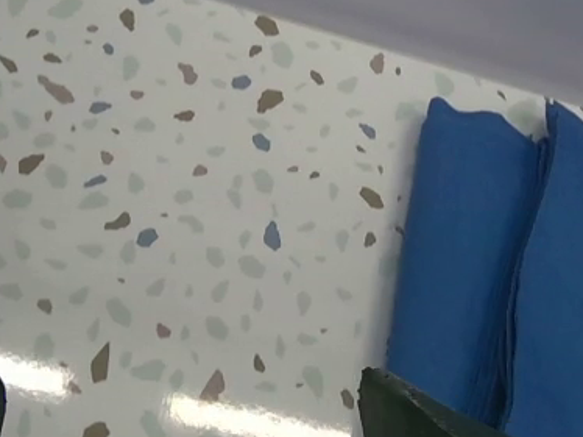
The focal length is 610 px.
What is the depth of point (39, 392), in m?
0.38
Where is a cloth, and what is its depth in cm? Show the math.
Pixel: (477, 175)
Endpoints: (402, 251), (511, 269)
Size in pixels = sqrt((511 - 402)^2 + (269 - 251)^2) = 110 px
Actual size ≈ 7.9 cm
Distance = focal length * actual size / size in pixels = 610 * 7.9 / 110 = 43.8 cm
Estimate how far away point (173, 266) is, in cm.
41.9
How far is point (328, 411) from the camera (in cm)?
40.9
